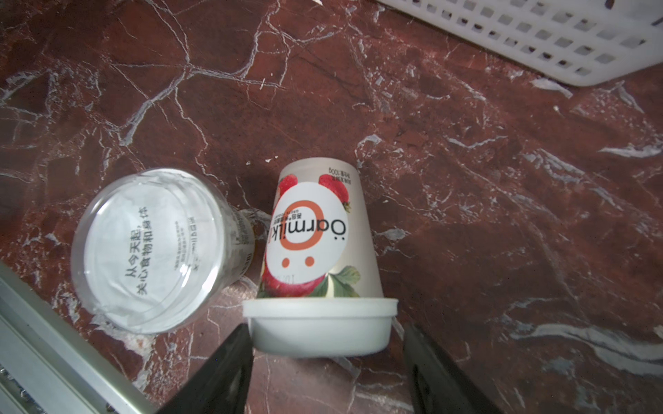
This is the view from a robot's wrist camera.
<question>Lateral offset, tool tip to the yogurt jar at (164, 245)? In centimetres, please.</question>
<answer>7.8 cm to the left</answer>
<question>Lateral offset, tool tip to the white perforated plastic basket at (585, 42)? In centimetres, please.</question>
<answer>13.2 cm to the right</answer>
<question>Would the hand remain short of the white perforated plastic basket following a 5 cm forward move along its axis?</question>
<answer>yes</answer>
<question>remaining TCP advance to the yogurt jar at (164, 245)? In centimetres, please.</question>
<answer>2.8 cm</answer>
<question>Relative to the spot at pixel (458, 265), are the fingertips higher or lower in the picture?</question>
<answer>lower</answer>
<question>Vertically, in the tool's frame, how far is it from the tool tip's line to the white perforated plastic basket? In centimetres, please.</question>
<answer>10.4 cm up</answer>
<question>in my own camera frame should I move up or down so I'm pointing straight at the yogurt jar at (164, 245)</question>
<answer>up</answer>
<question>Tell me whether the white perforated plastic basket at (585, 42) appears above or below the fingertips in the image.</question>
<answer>above</answer>
